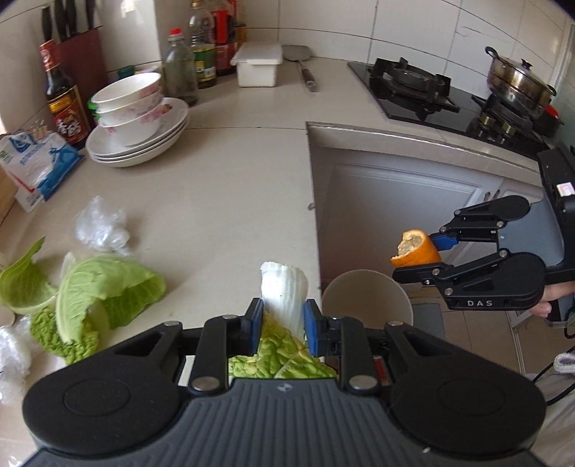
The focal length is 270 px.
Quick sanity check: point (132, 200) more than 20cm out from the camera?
Yes

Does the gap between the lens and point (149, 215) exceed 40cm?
No

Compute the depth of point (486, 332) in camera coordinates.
~104.4cm

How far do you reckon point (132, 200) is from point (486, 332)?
~154.4cm

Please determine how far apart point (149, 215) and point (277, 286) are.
~22.5cm

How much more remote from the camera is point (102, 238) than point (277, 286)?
~9.3cm

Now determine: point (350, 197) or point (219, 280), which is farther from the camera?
Point (350, 197)

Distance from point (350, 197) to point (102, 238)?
~57.0cm

